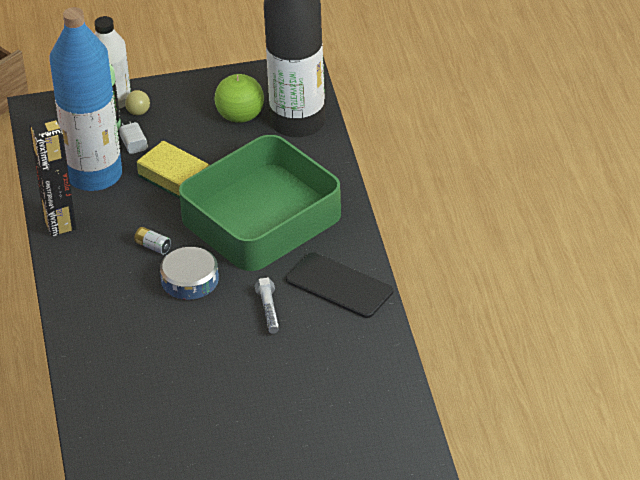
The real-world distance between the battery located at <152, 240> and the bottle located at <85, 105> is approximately 0.7 feet.
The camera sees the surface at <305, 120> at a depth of 11.9 feet.
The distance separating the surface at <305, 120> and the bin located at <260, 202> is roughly 0.6 feet.
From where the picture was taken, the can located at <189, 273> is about 11.0 feet away.
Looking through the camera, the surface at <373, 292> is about 11.0 feet away.
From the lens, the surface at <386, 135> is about 15.1 feet away.
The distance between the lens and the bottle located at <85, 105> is 11.3 feet.
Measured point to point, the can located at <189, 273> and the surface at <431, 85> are 4.8 feet apart.
